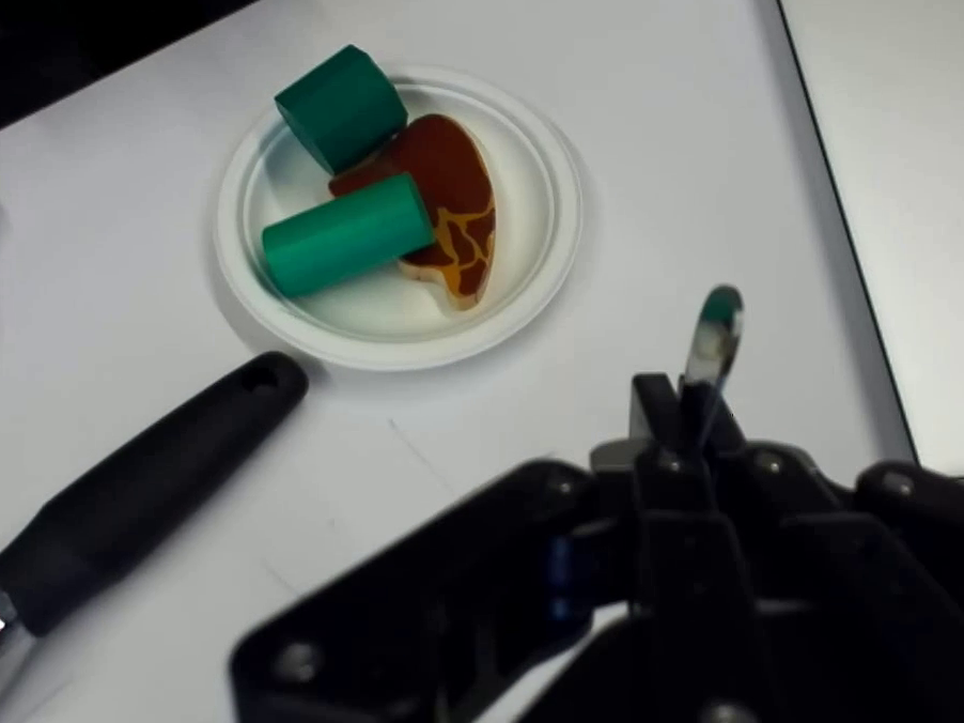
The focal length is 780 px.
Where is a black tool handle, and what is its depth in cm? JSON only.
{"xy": [107, 521], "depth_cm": 25.8}
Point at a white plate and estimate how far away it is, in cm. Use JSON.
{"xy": [377, 323], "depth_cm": 31.7}
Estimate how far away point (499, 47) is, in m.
0.386
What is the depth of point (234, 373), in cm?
29.0
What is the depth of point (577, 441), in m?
0.307
